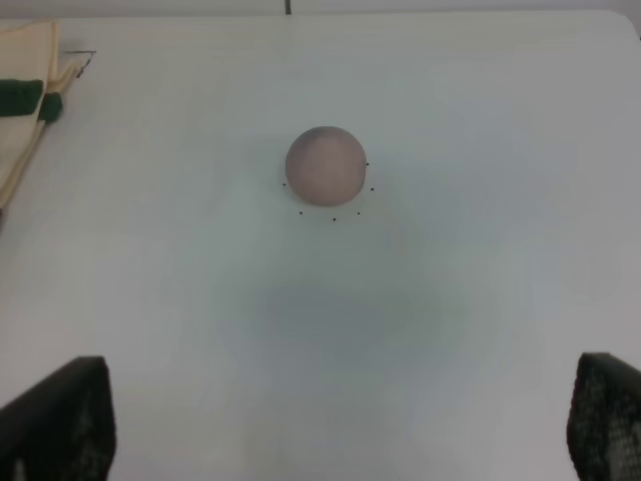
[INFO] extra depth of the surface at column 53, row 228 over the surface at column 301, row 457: 13.7 cm
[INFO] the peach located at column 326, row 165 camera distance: 44.6 cm
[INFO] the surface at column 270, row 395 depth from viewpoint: 40.0 cm
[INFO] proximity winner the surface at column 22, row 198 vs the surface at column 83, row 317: the surface at column 83, row 317
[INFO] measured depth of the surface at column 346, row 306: 43.8 cm
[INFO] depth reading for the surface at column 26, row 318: 45.5 cm
